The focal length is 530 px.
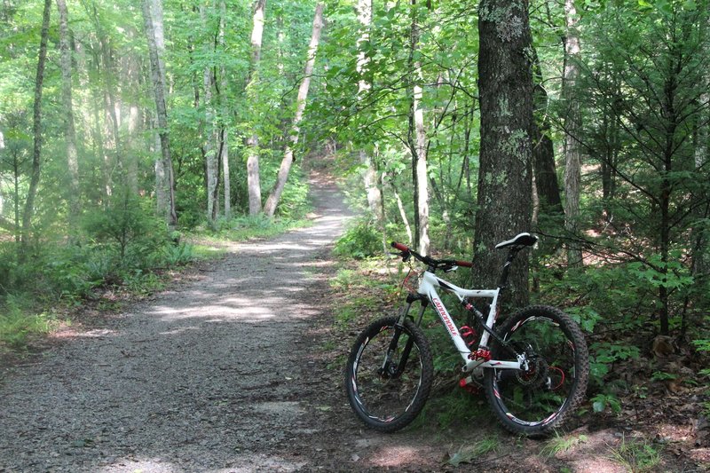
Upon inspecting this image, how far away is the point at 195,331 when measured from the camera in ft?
25.4

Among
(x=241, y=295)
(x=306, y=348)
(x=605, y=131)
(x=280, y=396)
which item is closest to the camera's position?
(x=605, y=131)

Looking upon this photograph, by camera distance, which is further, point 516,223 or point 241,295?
point 241,295

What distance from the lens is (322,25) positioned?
69.7 ft

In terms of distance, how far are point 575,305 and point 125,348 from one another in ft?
17.9

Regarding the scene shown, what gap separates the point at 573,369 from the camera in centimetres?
341

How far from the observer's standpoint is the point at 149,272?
11.2 m

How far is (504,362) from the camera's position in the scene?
12.0 ft

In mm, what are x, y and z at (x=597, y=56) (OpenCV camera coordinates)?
(1876, -1393, 4090)

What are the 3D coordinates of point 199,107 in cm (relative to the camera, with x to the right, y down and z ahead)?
(-528, -436, 1792)

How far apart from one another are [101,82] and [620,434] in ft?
66.0

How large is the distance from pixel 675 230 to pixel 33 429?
5.30 m

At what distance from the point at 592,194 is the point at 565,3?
439cm

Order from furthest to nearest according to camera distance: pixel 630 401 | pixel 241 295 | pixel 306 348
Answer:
pixel 241 295 → pixel 306 348 → pixel 630 401

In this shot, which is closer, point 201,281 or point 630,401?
point 630,401

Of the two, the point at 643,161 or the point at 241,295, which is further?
the point at 241,295

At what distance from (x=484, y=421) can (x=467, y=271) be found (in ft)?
6.00

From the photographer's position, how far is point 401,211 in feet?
40.1

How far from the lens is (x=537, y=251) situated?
5.45m

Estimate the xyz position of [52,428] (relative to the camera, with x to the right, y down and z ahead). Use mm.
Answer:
(-2463, 1562, 4312)

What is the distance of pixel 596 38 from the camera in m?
4.03

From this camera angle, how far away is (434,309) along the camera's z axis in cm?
424

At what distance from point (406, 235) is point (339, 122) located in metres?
8.56
